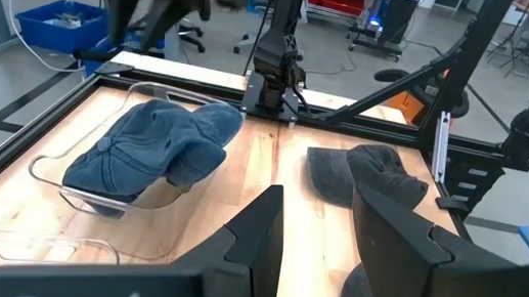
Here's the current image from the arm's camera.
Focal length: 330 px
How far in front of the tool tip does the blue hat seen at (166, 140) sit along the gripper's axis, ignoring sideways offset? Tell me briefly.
Still 28 cm.
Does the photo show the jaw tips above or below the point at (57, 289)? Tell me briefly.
The jaw tips appear above the point at (57, 289) in the photo.
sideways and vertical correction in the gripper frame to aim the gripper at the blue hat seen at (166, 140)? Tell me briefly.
Move 16 cm left and 8 cm down.
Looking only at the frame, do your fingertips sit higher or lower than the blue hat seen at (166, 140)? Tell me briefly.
The fingertips are lower in the frame.
